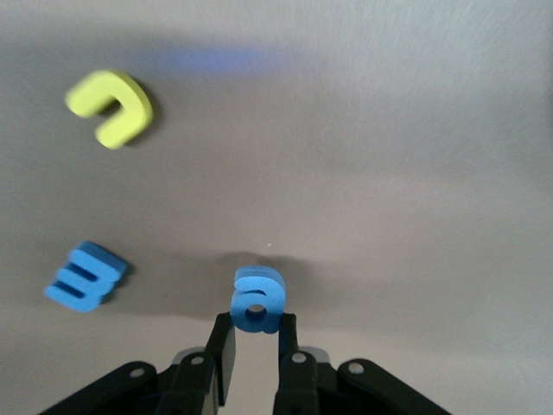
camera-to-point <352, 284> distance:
172 mm.
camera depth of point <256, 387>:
208 mm.
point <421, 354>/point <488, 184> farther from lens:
Point <421, 354>.
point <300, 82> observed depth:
126 mm.
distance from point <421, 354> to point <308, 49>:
179 mm.
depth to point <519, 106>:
132 mm.
